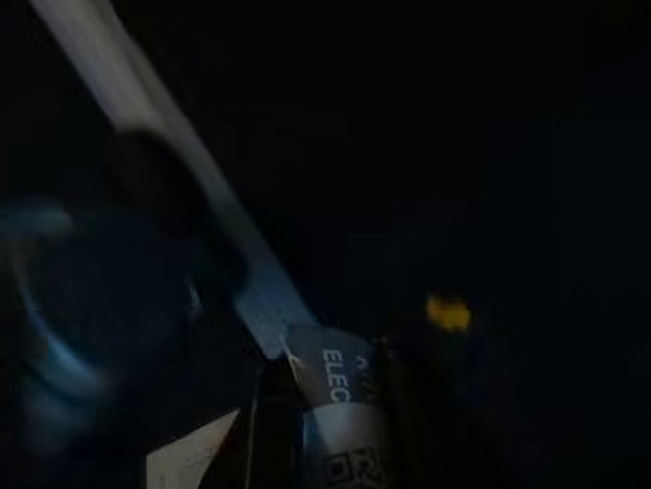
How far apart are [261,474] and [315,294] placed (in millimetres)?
506

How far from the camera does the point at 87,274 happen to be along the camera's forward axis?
0.752ft

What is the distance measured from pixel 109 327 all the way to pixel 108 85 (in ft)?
1.246

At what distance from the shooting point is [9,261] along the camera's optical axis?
8.96 inches

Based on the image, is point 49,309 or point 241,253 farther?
point 241,253

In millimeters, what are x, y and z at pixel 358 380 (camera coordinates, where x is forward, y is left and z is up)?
(96, -5, -21)

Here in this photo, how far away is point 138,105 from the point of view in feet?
1.820

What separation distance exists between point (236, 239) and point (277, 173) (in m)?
0.074

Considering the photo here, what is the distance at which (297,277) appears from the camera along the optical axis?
582 millimetres

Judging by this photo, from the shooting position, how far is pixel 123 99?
0.559 meters

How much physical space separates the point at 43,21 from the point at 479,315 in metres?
0.482

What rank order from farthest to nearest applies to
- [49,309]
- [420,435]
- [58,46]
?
[58,46], [49,309], [420,435]

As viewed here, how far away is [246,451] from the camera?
3.17 inches

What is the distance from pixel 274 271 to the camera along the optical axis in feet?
1.909

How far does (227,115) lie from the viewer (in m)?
0.554

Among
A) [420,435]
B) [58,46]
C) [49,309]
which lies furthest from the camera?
[58,46]

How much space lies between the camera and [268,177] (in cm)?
56.6

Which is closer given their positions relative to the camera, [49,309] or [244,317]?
[49,309]

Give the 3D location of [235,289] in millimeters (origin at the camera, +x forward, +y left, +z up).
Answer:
(584, 86, -43)

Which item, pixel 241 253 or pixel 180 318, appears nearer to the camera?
pixel 180 318

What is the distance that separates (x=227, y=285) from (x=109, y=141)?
169 mm

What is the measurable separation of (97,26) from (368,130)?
263 mm

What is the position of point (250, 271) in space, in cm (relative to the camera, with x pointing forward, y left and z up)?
(58.3, 7.2, -2.6)
